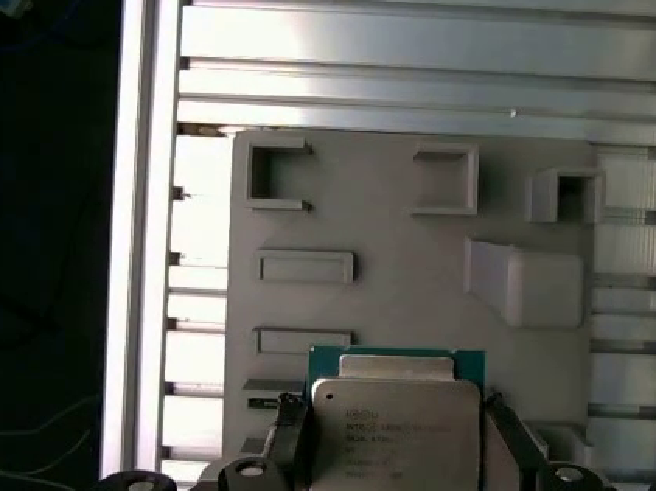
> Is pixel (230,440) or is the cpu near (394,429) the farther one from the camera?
pixel (230,440)
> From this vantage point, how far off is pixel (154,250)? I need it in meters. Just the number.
0.381
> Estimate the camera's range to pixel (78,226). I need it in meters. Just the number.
1.239
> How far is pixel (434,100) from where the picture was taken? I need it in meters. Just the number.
0.367
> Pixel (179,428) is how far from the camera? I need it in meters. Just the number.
0.388
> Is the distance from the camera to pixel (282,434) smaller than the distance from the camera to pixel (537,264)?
Yes.
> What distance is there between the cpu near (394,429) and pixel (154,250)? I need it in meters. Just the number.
0.263
